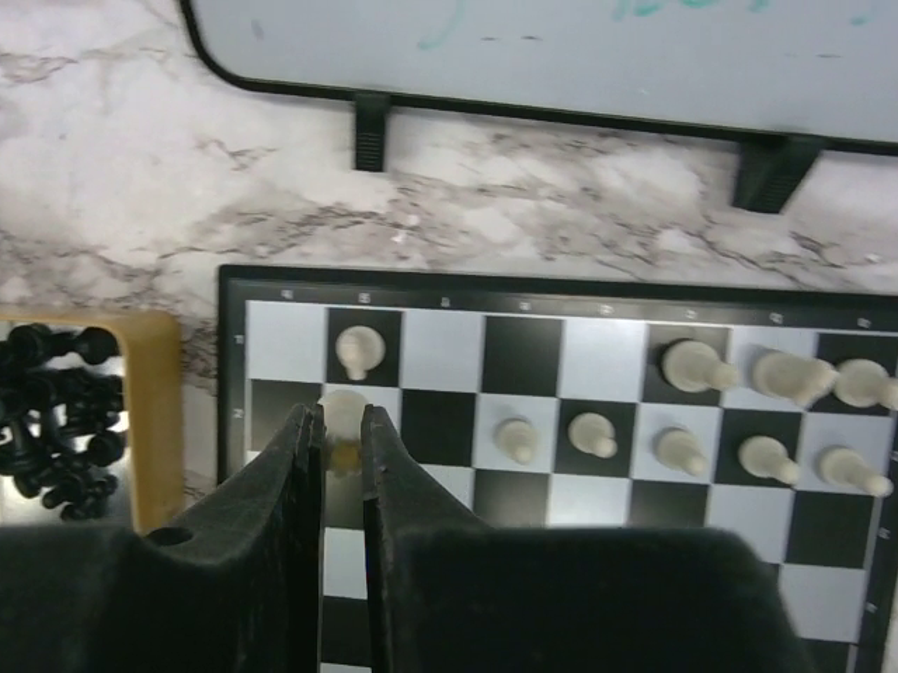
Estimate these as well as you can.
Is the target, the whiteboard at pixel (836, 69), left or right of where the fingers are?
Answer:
Right.
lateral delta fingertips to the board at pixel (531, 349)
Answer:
7cm right.
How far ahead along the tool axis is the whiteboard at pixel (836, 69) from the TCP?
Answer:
11cm.
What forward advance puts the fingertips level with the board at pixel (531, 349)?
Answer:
7cm.
